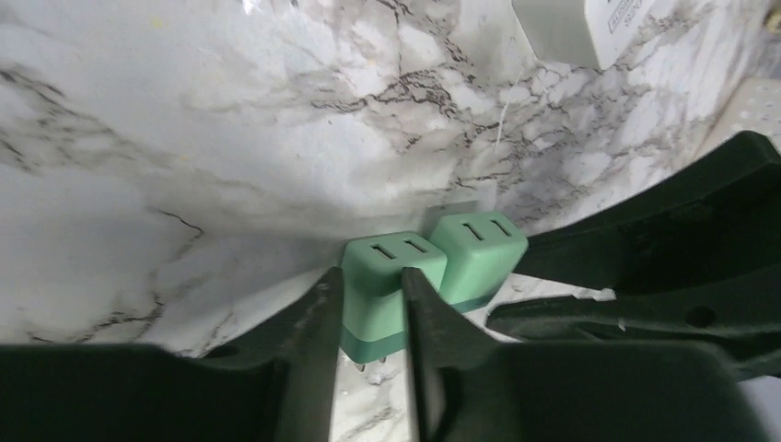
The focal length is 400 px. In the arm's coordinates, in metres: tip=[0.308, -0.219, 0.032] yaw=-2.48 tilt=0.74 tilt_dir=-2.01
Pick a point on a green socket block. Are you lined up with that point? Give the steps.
Green socket block: at (378, 255)
Going straight down, the gripper lands at: (375, 276)
Offset right in the picture ≈ 0.005 m
Offset up in the picture ≈ 0.005 m
Picture right, in the arm's axes = (cos(yaw), sin(yaw)) = (cos(-2.48), sin(-2.48)) = (-0.789, -0.614)
Picture up, in the arm's axes = (-sin(yaw), cos(yaw)) = (0.614, -0.789)
Move = offset right × picture right + offset up × picture up = 0.005 × (-0.789, -0.614) + 0.005 × (0.614, -0.789) = (-0.001, -0.007) m
Goal = tip + move = (0.308, -0.219) + (-0.001, -0.007) = (0.307, -0.226) m
Distance to move = √((-0.001)² + (-0.007)²) = 0.007 m
Lined up (within 0.02 m)? 0.007 < 0.02, so yes
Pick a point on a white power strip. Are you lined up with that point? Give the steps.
White power strip: at (581, 31)
Going straight down, the gripper lands at: (375, 276)
Offset right in the picture ≈ 0.094 m
Offset up in the picture ≈ 0.078 m
Picture right, in the arm's axes = (cos(yaw), sin(yaw)) = (cos(-2.48), sin(-2.48)) = (-0.789, -0.614)
Picture up, in the arm's axes = (-sin(yaw), cos(yaw)) = (0.614, -0.789)
Move = offset right × picture right + offset up × picture up = 0.094 × (-0.789, -0.614) + 0.078 × (0.614, -0.789) = (-0.026, -0.119) m
Goal = tip + move = (0.308, -0.219) + (-0.026, -0.119) = (0.282, -0.338) m
Distance to move = √((-0.026)² + (-0.119)²) = 0.122 m
Lined up (within 0.02 m)? 0.122 ≥ 0.02, so no
